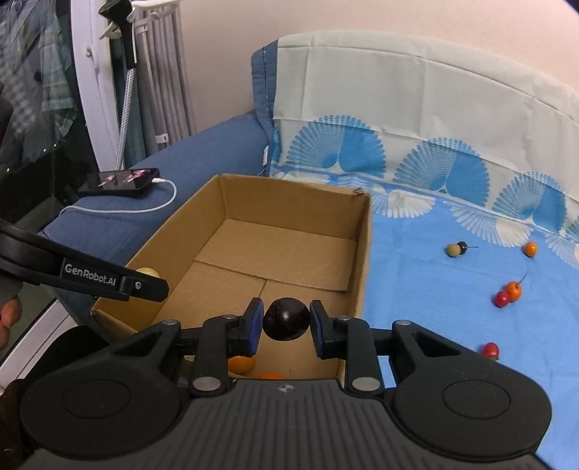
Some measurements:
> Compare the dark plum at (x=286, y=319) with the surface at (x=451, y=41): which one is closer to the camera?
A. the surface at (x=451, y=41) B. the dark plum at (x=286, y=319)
B
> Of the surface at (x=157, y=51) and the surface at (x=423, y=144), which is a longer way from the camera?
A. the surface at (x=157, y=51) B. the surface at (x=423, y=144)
A
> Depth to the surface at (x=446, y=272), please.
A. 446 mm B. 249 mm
A
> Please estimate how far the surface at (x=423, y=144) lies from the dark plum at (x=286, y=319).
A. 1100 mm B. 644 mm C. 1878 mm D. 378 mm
B
